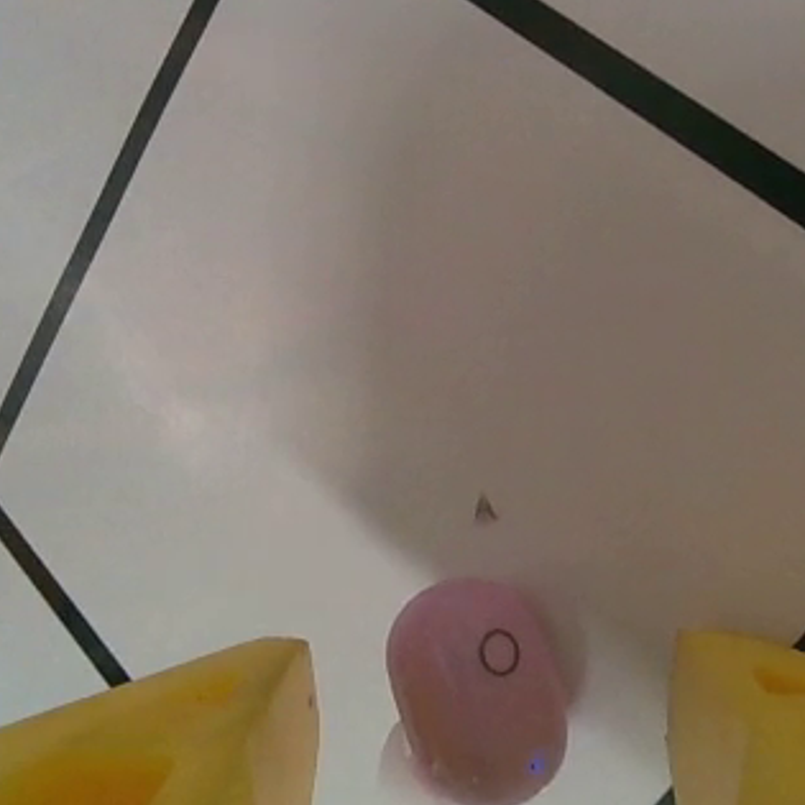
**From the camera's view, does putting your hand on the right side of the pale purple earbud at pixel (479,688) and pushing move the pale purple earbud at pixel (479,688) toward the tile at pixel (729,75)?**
no

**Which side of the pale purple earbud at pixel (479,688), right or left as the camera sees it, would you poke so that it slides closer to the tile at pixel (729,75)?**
left

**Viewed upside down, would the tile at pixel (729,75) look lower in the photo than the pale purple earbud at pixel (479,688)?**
yes

